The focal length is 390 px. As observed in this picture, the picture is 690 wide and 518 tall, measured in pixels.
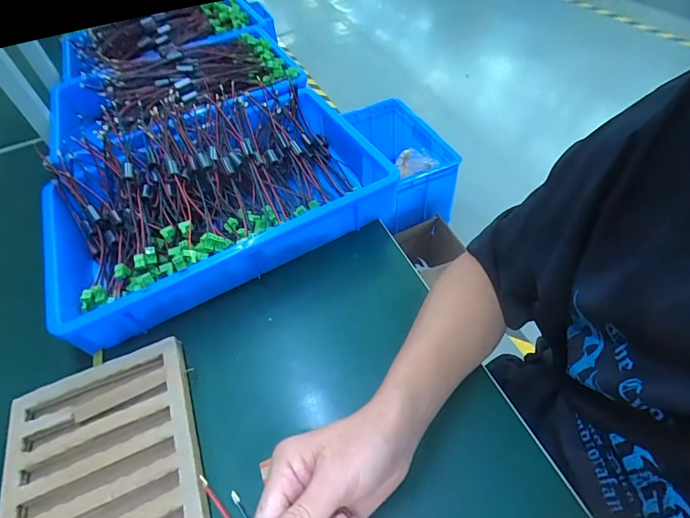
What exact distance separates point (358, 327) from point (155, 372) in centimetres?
23.0

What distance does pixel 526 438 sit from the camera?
0.370m

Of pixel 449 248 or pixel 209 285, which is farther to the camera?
pixel 449 248

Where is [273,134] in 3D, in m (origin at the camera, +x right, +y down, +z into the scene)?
(-0.119, -0.205, 0.652)

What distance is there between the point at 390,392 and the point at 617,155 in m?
0.230

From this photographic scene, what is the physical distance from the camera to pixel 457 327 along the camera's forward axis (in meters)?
0.367

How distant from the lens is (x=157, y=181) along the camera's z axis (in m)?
0.567

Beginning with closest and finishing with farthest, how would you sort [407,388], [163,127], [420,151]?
[407,388] < [163,127] < [420,151]

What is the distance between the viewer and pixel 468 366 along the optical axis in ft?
1.230

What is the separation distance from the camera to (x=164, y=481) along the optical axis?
0.361 metres

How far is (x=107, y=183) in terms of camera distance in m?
0.606

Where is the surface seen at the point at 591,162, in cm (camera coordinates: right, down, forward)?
(17.8, -6.9, 28.3)

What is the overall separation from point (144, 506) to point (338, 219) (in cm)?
35.3

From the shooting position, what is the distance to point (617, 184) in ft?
0.833

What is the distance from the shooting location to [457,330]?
368 millimetres

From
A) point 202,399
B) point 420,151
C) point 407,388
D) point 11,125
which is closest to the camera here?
point 407,388

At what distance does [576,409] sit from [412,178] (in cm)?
73.7

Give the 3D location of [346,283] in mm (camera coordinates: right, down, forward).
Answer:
(2, 32, 510)

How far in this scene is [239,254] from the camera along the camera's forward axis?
1.507 feet

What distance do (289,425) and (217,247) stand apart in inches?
8.99

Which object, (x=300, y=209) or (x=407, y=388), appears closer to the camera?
(x=407, y=388)

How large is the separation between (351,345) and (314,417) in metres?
0.090

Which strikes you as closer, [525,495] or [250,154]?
[525,495]
